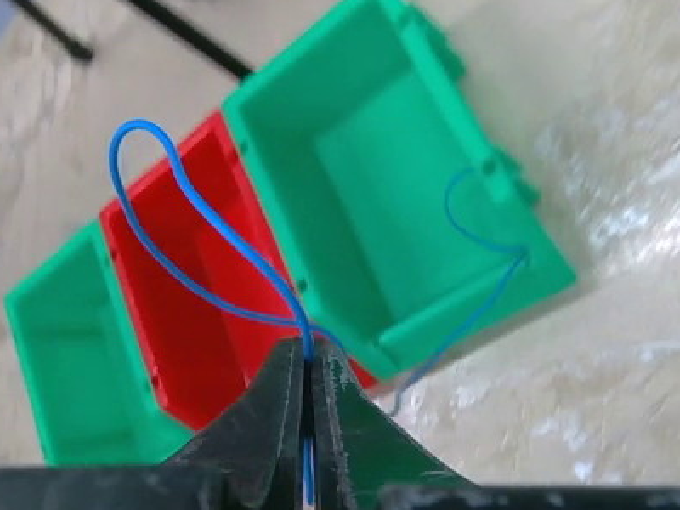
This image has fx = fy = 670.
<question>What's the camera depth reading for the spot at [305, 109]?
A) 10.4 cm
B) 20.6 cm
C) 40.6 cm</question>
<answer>C</answer>
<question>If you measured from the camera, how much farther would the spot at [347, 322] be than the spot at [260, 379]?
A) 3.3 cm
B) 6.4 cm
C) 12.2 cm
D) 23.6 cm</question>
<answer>D</answer>
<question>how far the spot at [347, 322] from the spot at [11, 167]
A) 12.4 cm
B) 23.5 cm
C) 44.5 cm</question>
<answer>C</answer>
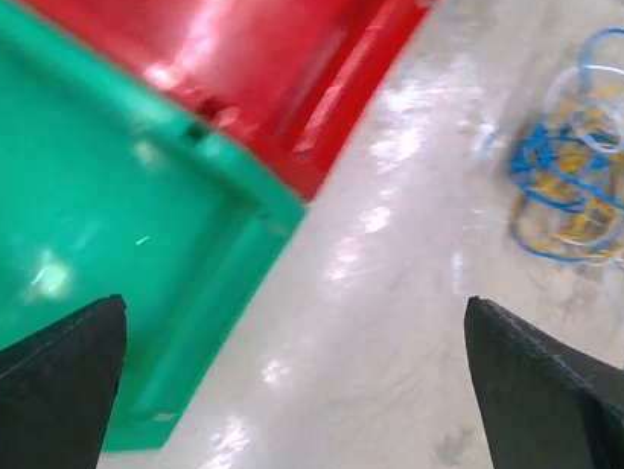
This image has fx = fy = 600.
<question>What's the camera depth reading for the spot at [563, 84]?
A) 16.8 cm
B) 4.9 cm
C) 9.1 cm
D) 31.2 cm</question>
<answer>D</answer>
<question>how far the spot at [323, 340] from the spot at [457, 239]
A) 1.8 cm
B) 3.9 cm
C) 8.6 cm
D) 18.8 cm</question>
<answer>C</answer>
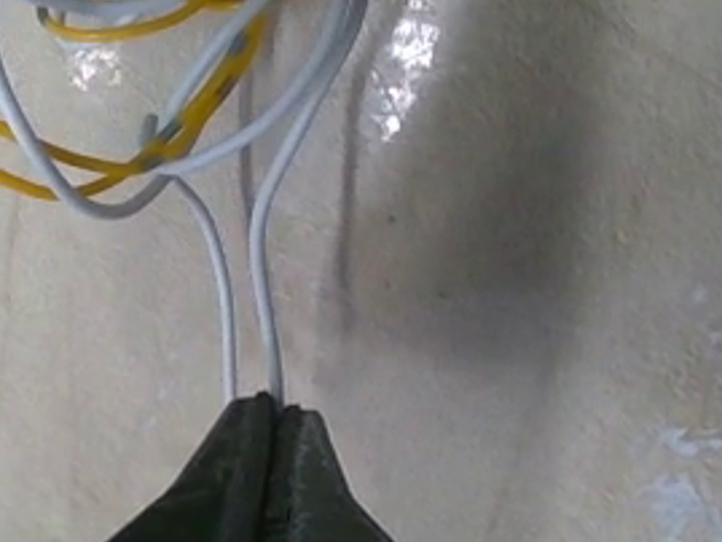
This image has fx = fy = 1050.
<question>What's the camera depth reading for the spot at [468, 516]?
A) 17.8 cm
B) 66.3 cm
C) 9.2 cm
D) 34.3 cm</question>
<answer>A</answer>
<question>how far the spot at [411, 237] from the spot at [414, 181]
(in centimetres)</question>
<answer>0.9 cm.</answer>
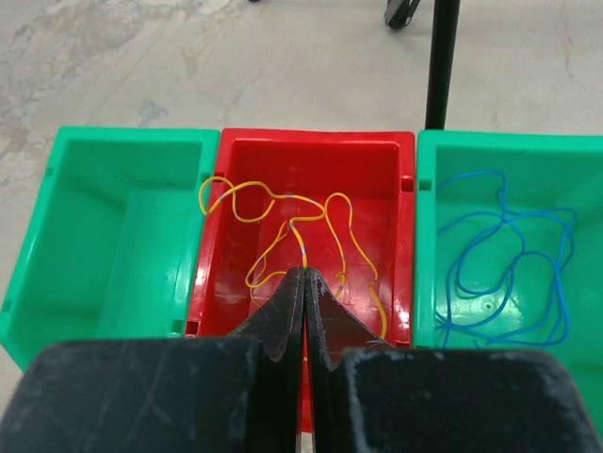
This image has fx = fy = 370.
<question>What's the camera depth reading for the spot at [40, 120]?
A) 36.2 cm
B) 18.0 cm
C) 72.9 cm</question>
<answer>A</answer>
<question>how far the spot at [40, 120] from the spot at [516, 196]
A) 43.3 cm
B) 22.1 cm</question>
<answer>A</answer>
